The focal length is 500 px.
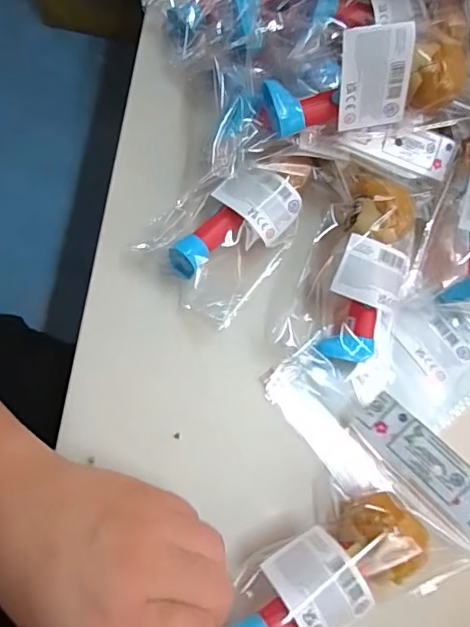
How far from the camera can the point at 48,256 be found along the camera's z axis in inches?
49.05

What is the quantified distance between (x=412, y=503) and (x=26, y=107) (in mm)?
1325

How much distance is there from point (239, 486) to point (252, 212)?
0.575 feet

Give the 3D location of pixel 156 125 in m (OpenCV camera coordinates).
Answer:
(-0.065, -0.154, 0.381)

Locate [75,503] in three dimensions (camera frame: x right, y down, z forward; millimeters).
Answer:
(-75, 85, 239)

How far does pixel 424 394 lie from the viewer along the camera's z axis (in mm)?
360

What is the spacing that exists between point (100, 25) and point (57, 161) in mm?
410

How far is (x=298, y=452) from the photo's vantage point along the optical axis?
0.35m

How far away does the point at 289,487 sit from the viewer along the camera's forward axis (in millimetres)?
340

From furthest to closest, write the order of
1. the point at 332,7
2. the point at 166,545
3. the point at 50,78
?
the point at 50,78 > the point at 332,7 > the point at 166,545

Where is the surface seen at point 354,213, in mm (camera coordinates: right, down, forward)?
(78, -69, 333)

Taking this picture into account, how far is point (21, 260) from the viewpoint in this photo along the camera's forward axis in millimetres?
1255

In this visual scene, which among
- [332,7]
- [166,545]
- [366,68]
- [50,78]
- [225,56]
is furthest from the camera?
[50,78]

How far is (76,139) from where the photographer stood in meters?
1.22

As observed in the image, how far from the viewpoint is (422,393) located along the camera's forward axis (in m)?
0.36

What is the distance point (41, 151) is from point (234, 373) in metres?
1.14

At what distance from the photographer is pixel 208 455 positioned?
336 mm

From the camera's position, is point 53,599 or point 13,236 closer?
point 53,599

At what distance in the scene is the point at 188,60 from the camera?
0.38m

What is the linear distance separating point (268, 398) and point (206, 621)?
0.14 meters

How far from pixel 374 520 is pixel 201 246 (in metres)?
0.19

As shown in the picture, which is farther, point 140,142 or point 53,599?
point 140,142

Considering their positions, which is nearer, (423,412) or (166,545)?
(166,545)
